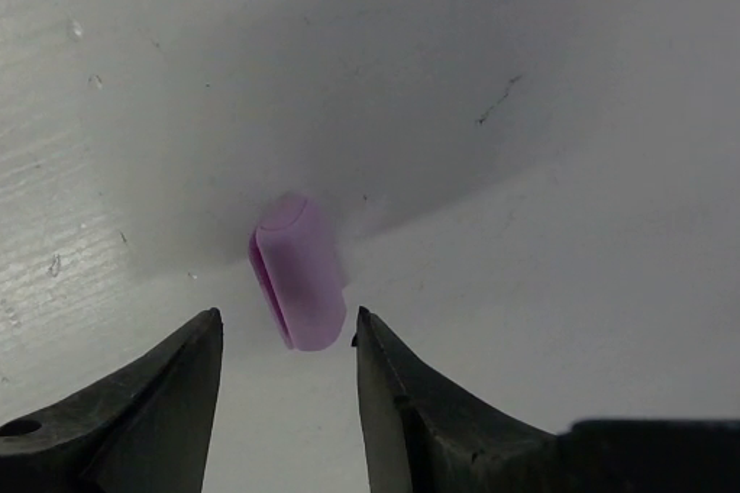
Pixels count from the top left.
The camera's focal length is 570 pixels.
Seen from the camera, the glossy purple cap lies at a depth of 15cm.
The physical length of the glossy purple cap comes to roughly 4cm.
